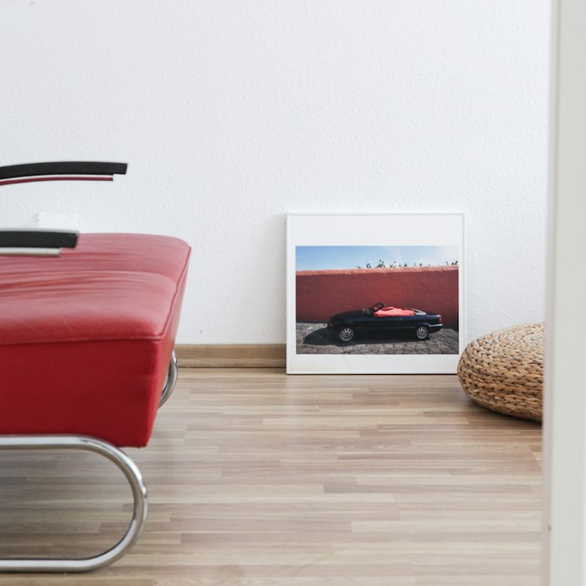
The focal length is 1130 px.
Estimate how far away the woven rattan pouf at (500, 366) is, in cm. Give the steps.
Edges: (538, 322), (538, 422)
Actual span ~ 27.0 cm
Span in the image = 422 - 322 = 100 px
Distance from the camera = focal length * actual span / span in the image = 1130 * 27.0 / 100 = 305.1 cm
